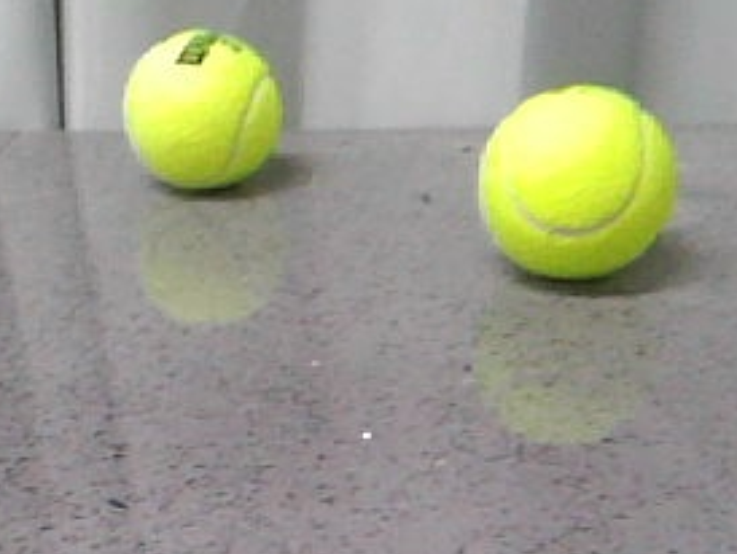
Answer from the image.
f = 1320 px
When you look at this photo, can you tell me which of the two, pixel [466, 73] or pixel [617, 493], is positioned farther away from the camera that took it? Pixel [466, 73]
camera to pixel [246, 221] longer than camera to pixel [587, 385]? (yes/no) Yes
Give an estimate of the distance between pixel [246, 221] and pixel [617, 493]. 23.9 cm
